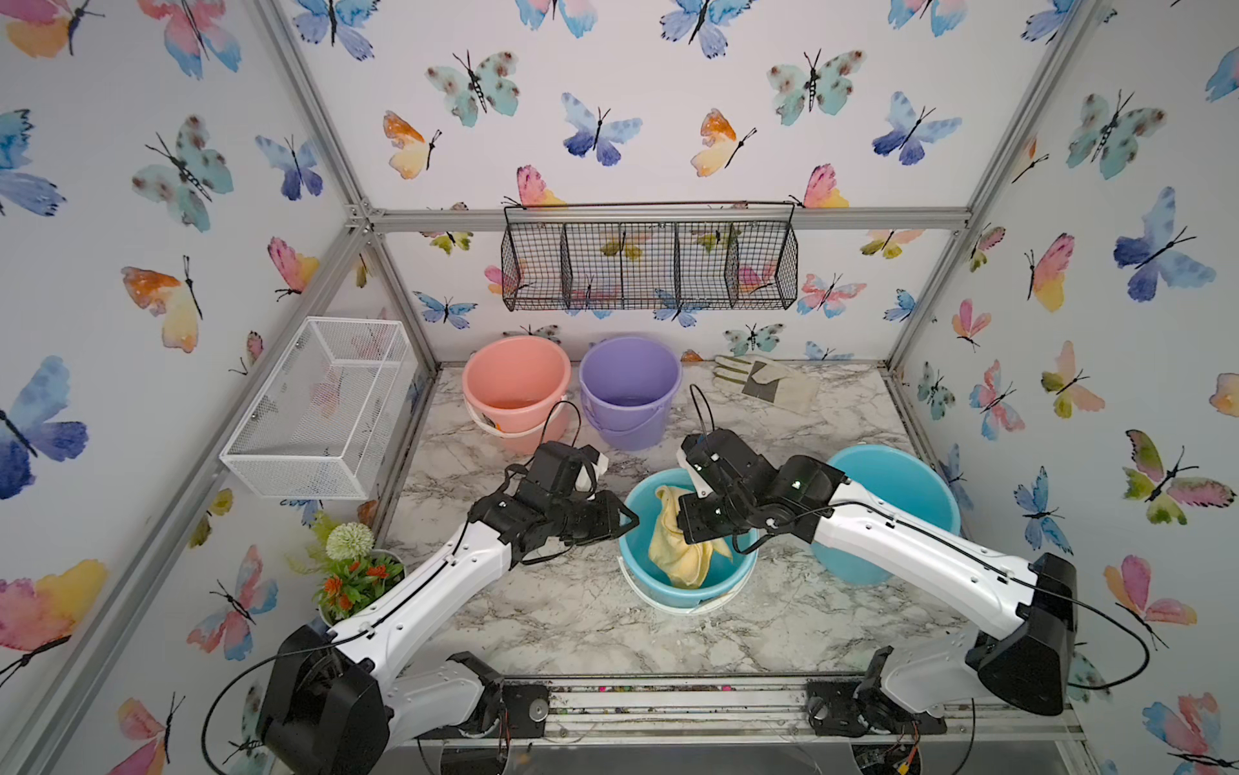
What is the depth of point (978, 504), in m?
0.994
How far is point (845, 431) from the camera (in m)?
1.107
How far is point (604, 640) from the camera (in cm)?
82.5
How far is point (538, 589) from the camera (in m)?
0.879
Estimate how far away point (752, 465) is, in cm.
56.5
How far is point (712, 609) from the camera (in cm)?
75.6
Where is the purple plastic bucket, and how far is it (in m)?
(629, 403), 0.916 m
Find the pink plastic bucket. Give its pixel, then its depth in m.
(519, 385), 0.958 m
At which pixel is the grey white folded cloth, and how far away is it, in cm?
(768, 378), 119.7 cm
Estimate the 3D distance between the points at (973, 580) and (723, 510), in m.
0.266
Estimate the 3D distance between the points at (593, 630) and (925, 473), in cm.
62.4
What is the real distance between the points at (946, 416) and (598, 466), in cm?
82.1
